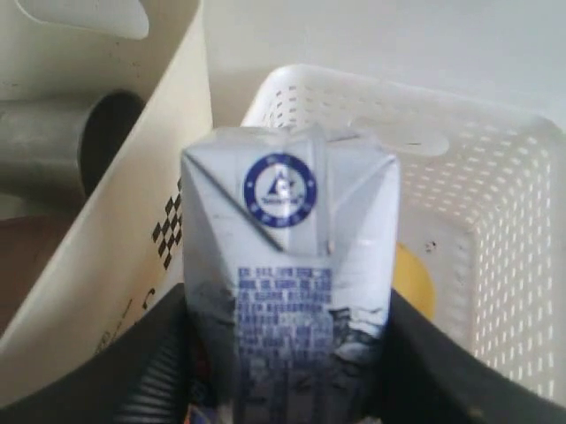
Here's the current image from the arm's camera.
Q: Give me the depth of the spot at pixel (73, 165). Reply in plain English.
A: I'd say 8.7 inches.
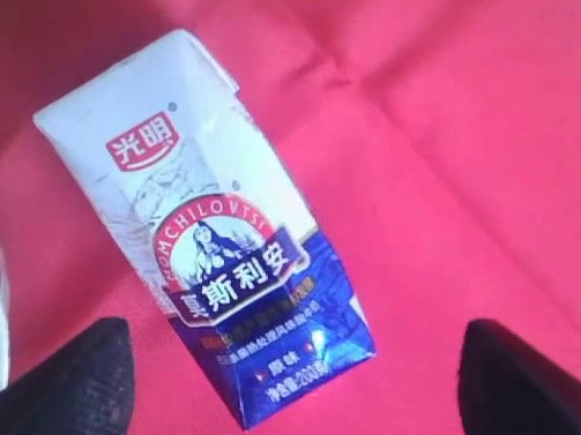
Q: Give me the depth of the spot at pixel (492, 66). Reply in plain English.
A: I'd say 7.4 inches.
